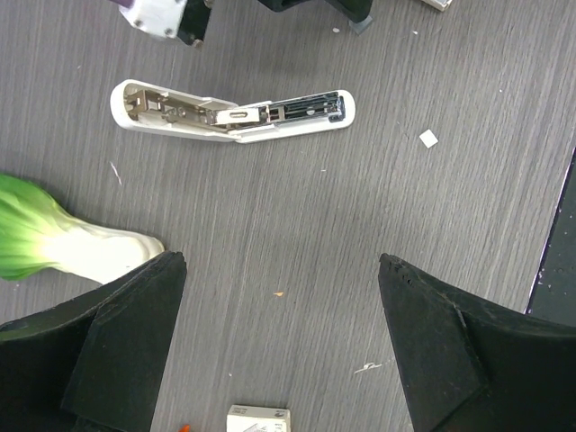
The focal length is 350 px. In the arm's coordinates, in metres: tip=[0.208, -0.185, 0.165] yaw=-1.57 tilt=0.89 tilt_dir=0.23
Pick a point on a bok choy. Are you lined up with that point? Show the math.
Bok choy: pixel (40, 236)
Spot straight below the gripper: (331, 236)
Error right in the image ~ -0.241 m
Error up in the image ~ -0.001 m
Image right, in the arm's axes = (cos(yaw), sin(yaw)) = (cos(-1.57), sin(-1.57)) = (0.001, -1.000)
Image up, in the arm's axes = (-sin(yaw), cos(yaw)) = (1.000, 0.001)
Move = error right * image right + error up * image up = -0.241 * (0.001, -1.000) + (-0.001) * (1.000, 0.001) = (-0.001, 0.241) m
Goal = tip + move = (0.208, -0.185) + (-0.001, 0.241) = (0.207, 0.056) m
Distance to move = sqrt((-0.001)**2 + 0.241**2) = 0.241 m
Lined up (within 0.02 m)? 0.241 >= 0.02, so no
